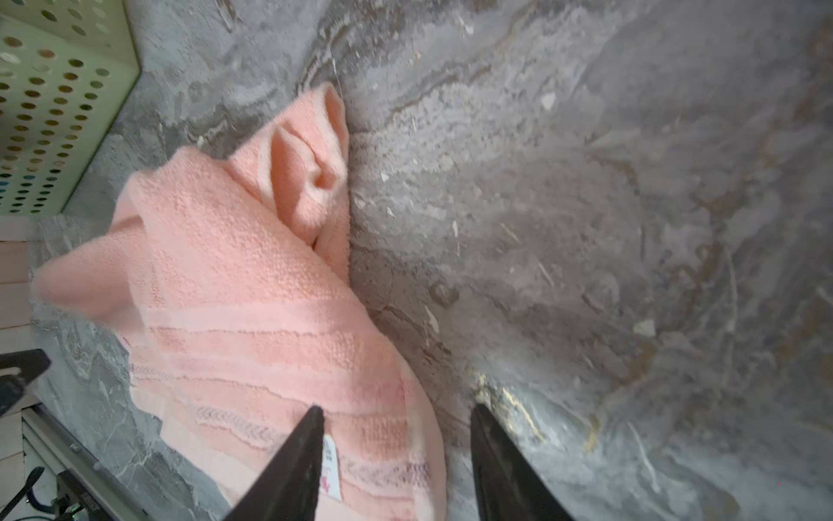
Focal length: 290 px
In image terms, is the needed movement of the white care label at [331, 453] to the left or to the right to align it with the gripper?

right

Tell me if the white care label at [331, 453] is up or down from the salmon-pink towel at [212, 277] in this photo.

down

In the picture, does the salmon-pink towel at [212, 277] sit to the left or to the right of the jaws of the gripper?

left

